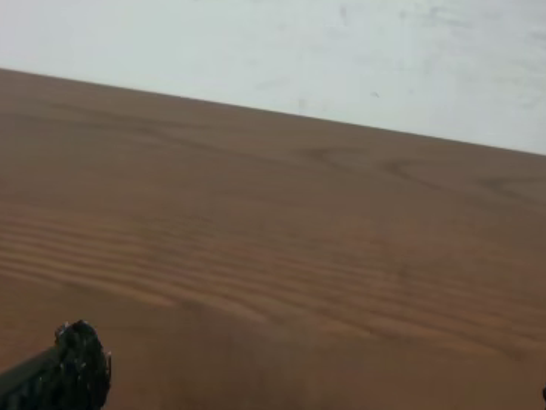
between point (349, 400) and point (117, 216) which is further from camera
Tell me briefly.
For point (349, 400) versus point (117, 216), the deeper object is point (117, 216).
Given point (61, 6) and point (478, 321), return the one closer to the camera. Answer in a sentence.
In this photo, of point (61, 6) and point (478, 321), the one closer to the camera is point (478, 321).
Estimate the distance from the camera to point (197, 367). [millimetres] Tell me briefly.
Measured from the camera, point (197, 367) is 295 millimeters away.
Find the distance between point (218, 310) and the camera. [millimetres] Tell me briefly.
The distance from the camera to point (218, 310) is 335 millimeters.
